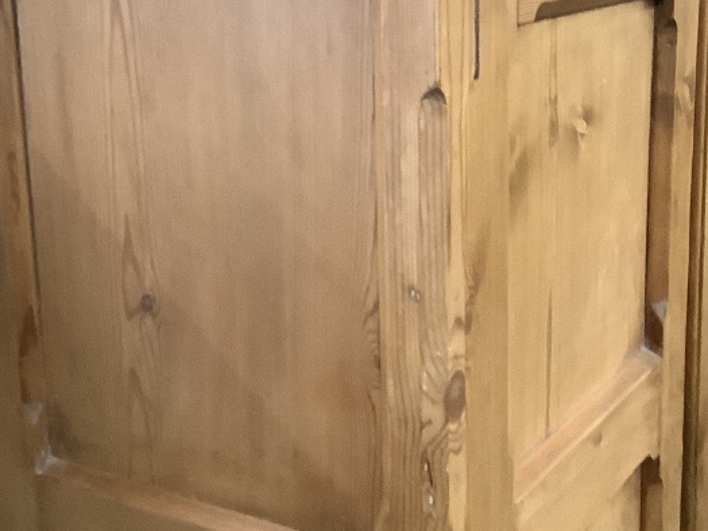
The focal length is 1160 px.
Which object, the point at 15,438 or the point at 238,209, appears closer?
the point at 238,209

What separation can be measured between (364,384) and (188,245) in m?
0.16

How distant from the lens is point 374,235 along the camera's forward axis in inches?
28.0

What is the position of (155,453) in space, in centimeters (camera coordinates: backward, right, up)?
(-88, -15, -14)

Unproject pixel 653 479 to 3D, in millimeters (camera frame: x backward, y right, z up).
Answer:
(-1081, 277, -197)

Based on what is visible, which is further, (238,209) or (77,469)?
(77,469)

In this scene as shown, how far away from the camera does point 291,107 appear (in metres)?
0.72

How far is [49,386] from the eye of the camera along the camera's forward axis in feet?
3.03

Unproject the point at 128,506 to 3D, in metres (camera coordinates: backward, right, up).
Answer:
(-0.89, -0.17, -0.18)

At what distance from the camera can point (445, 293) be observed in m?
0.67

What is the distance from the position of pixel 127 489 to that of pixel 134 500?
0.04 ft

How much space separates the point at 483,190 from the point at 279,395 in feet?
0.70

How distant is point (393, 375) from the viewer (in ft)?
2.33

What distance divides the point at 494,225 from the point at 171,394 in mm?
286

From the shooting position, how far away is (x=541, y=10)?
0.74m

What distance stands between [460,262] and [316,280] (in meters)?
0.12

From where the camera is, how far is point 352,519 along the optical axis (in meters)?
0.79

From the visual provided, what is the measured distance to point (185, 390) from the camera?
33.2 inches

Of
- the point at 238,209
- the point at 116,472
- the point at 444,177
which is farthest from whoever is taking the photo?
the point at 116,472

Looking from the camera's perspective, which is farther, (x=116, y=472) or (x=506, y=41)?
(x=116, y=472)

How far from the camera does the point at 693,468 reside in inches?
45.0

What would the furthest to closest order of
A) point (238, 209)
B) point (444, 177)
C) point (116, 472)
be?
point (116, 472) → point (238, 209) → point (444, 177)

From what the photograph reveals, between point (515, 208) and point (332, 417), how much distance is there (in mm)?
185
